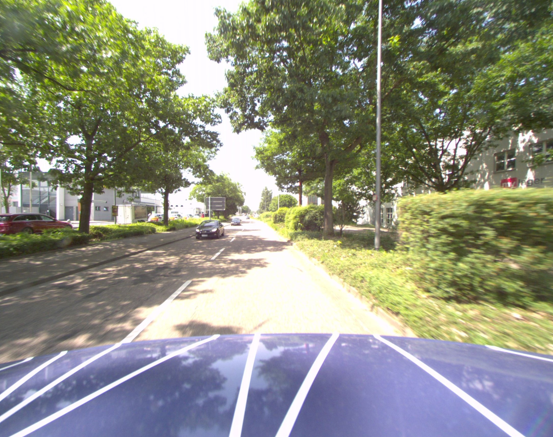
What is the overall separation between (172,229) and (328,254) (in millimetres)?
18574

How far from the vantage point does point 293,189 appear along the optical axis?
29123 mm

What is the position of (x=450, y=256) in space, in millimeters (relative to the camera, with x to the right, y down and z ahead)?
(2176, 479, 3129)

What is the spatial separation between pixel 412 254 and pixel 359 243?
601cm

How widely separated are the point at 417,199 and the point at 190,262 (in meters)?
38.1

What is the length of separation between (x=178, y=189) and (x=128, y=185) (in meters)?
9.90

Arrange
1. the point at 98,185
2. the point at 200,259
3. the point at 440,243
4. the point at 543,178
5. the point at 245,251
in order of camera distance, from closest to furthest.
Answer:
the point at 440,243
the point at 200,259
the point at 245,251
the point at 98,185
the point at 543,178

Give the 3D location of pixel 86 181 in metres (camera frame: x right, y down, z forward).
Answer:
(-10.66, -2.09, 12.08)

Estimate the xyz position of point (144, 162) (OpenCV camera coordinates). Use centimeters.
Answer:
(-1055, -444, 1754)

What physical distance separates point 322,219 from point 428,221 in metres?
10.5

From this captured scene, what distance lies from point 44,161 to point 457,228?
14.9 m

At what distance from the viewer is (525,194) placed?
76.4 feet

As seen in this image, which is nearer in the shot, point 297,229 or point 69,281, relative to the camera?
point 69,281

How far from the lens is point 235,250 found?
11392 mm

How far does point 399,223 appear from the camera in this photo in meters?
4.22

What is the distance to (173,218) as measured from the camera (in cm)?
3441

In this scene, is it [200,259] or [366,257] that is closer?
[366,257]

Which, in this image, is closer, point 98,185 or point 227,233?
point 98,185

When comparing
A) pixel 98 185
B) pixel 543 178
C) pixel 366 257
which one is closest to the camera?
pixel 366 257

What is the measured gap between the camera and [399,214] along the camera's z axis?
4019mm

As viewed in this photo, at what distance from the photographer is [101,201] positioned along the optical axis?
30.1 meters

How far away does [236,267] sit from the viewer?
765 cm

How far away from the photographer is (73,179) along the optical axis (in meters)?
12.0
